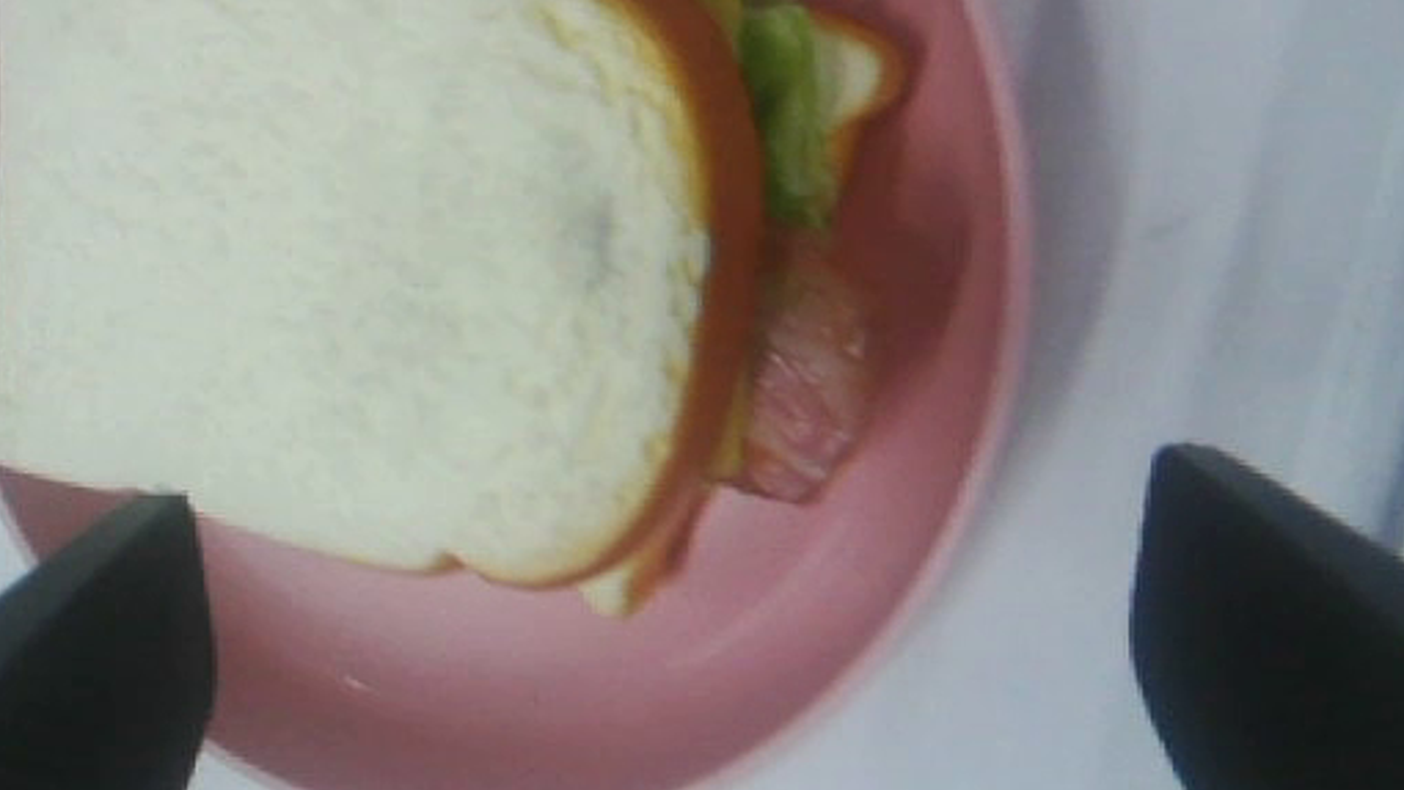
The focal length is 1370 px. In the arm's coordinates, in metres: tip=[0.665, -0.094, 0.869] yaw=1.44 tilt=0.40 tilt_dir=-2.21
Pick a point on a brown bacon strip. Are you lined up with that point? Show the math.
Brown bacon strip: pixel (796, 389)
Going straight down, the gripper lands at: (843, 321)
Offset right in the picture ≈ -0.006 m
Offset up in the picture ≈ -0.011 m
Picture right, in the arm's axes = (cos(yaw), sin(yaw)) = (cos(1.44), sin(1.44)) = (0.130, 0.991)
Picture up, in the arm's axes = (-sin(yaw), cos(yaw)) = (-0.991, 0.130)
Move = offset right × picture right + offset up × picture up = -0.006 × (0.130, 0.991) + (-0.011) × (-0.991, 0.130) = (0.010, -0.007) m
Target = tip + move = (0.665, -0.094) + (0.010, -0.007) = (0.675, -0.101) m
Length of the move = √(0.010² + (-0.007)²) = 0.012 m
Lined up (within 0.02 m)? 0.012 < 0.02, so yes
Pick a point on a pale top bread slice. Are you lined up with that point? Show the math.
Pale top bread slice: pixel (331, 235)
Going straight down, the gripper lands at: (843, 321)
Offset right in the picture ≈ -0.074 m
Offset up in the picture ≈ 0.011 m
Picture right, in the arm's axes = (cos(yaw), sin(yaw)) = (cos(1.44), sin(1.44)) = (0.130, 0.991)
Picture up, in the arm's axes = (-sin(yaw), cos(yaw)) = (-0.991, 0.130)
Move = offset right × picture right + offset up × picture up = -0.074 × (0.130, 0.991) + 0.011 × (-0.991, 0.130) = (-0.021, -0.072) m
Target = tip + move = (0.665, -0.094) + (-0.021, -0.072) = (0.644, -0.166) m
Length of the move = √((-0.021)² + (-0.072)²) = 0.075 m
Lined up (within 0.02 m)? 0.075 ≥ 0.02, so no
